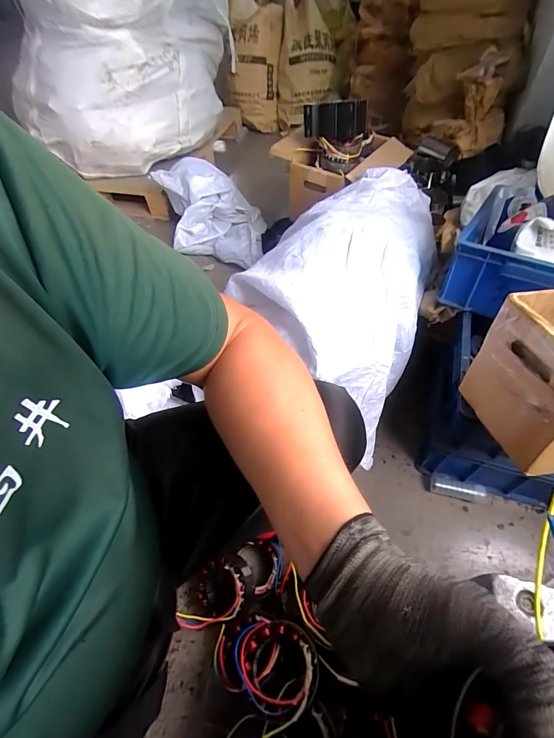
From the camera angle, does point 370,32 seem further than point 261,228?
Yes

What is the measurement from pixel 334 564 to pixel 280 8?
236.0 centimetres

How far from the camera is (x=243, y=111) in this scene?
1897 millimetres

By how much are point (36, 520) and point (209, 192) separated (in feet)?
4.302

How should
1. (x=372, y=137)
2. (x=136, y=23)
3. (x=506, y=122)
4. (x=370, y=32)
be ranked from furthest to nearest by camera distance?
(x=370, y=32)
(x=506, y=122)
(x=136, y=23)
(x=372, y=137)

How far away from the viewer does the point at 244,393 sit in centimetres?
31.2

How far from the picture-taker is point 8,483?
0.212 metres

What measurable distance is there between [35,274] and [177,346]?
0.117 meters

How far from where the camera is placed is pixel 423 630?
0.185 metres

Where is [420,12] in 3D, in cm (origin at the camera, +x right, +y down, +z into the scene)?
(60.0, -148.8, 149.7)

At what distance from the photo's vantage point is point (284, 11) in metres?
1.695

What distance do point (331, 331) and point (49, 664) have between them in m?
0.555

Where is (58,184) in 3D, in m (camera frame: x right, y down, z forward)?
(-0.127, -0.107, 0.208)

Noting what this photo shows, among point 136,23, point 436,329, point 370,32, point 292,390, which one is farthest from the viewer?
point 370,32

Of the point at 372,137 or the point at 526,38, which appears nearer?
the point at 372,137

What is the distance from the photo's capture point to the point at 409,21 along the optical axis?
1547 millimetres

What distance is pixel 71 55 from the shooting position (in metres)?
1.253

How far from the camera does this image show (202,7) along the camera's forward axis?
1.477 metres

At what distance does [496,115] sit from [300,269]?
52.38 inches

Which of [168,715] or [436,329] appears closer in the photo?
[168,715]

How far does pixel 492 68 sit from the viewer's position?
1283 mm

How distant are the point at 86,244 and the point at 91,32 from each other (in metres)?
1.513

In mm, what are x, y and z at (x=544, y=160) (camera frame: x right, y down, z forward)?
(538, -420, 721)
